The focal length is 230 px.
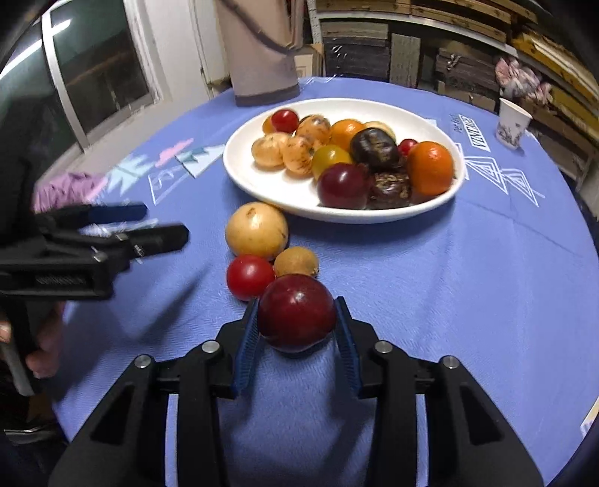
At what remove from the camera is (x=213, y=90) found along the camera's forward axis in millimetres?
1246

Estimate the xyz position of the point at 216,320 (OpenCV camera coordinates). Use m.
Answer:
(-0.054, 0.050, 0.146)

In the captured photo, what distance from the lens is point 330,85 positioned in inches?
18.13

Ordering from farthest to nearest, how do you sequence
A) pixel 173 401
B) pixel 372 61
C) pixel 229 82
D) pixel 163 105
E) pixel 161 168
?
pixel 229 82 > pixel 163 105 > pixel 372 61 > pixel 161 168 > pixel 173 401

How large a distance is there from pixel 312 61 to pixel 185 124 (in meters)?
1.05

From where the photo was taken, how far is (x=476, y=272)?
138 millimetres

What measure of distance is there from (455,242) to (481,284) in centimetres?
4.2

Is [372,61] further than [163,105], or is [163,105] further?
[163,105]

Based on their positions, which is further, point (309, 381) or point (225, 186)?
point (225, 186)

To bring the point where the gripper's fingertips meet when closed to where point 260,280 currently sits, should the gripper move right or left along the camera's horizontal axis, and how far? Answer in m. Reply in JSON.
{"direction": "left", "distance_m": 0.022}

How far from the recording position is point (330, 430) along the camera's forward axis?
3.74 inches

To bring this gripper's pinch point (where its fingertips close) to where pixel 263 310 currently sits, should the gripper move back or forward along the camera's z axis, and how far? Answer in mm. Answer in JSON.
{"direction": "back", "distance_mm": 24}

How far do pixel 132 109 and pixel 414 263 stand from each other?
1542mm

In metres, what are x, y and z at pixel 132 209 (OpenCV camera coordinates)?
(-0.150, -0.035, 0.171)

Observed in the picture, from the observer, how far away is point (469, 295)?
129 mm

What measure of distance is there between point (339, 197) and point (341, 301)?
0.238ft

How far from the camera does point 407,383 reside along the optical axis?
5.6 cm

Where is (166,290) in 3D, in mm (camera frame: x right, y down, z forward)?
(-106, 35, 165)

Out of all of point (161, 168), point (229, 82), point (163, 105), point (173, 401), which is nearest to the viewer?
point (173, 401)

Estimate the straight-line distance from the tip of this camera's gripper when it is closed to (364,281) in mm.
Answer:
52

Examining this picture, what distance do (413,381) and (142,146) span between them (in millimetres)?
555

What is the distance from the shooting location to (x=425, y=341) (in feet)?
0.39

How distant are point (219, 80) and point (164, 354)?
66.61 inches

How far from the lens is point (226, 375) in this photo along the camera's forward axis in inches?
2.54

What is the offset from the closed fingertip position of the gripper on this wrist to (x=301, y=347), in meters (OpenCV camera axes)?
(0.002, 0.011, -0.027)

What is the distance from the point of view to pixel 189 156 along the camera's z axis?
313 mm

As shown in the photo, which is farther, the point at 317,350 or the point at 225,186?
the point at 225,186
